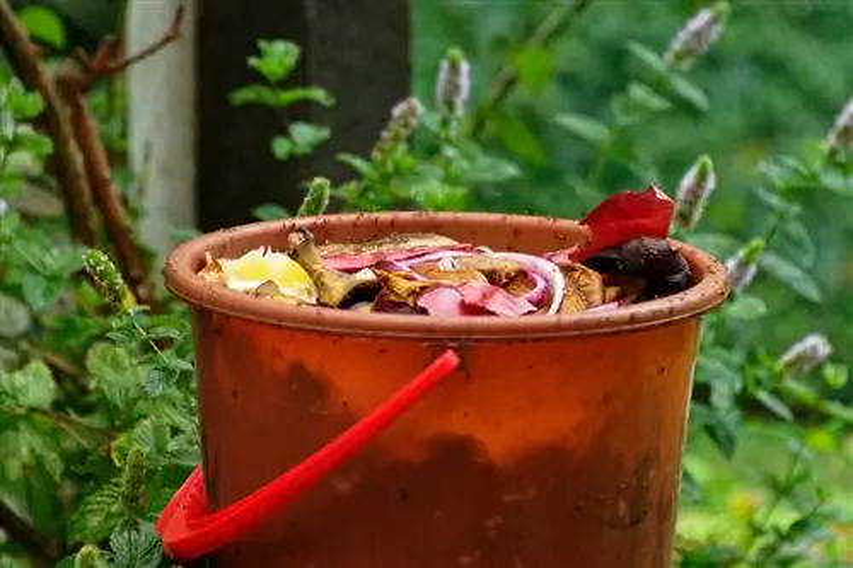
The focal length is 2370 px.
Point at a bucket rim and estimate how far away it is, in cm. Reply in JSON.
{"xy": [434, 324], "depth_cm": 113.7}
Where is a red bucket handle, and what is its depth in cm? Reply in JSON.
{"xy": [278, 493], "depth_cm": 116.1}
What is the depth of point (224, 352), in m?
1.207
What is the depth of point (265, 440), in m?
1.192
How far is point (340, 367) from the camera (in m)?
1.160
